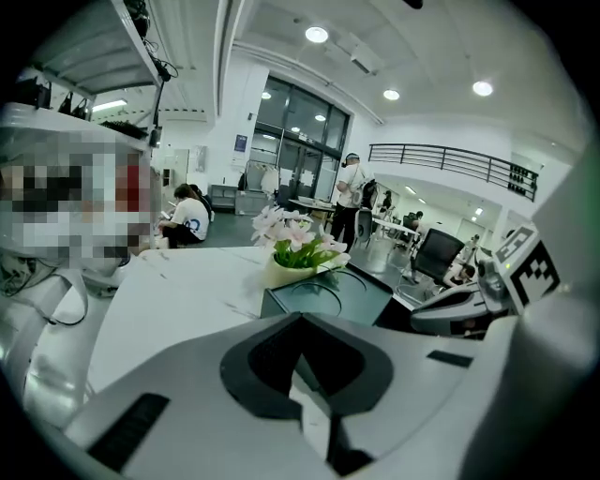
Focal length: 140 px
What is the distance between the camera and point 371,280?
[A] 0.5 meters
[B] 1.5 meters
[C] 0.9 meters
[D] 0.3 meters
[D]
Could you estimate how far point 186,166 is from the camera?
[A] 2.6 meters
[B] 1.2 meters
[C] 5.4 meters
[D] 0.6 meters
[A]
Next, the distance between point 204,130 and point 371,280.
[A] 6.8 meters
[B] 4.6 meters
[B]
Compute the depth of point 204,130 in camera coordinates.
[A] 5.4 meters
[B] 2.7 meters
[B]
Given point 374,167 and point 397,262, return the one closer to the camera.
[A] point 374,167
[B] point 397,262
[B]
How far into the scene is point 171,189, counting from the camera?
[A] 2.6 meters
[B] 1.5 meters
[A]
